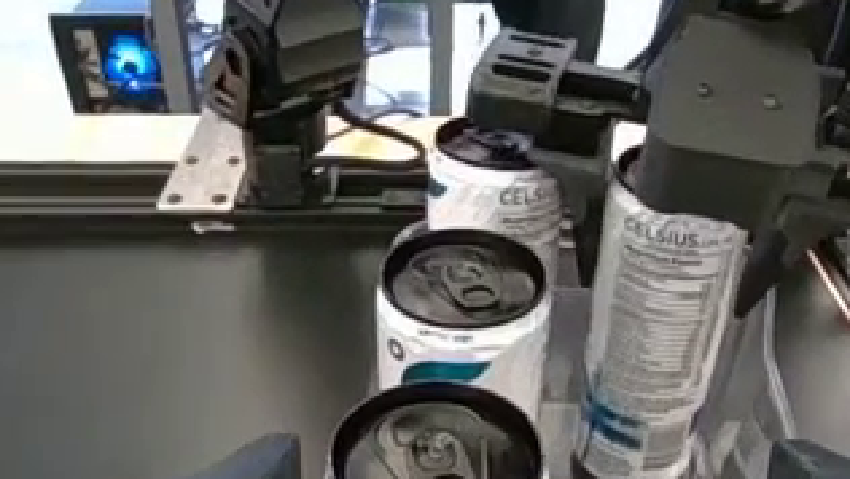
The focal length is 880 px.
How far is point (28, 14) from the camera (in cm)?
312.5
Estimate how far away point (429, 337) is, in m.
0.265
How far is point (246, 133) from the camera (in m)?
0.565
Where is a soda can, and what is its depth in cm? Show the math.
Pixel: (490, 189)
Endpoints: (432, 159), (560, 223)
Apparent size = sqrt((560 - 432)**2 + (223 - 159)**2) = 143 px
True size ~ 5.5 cm
Distance from the camera = focal length * true size / apparent size = 880 * 5.5 / 143 = 33.8 cm
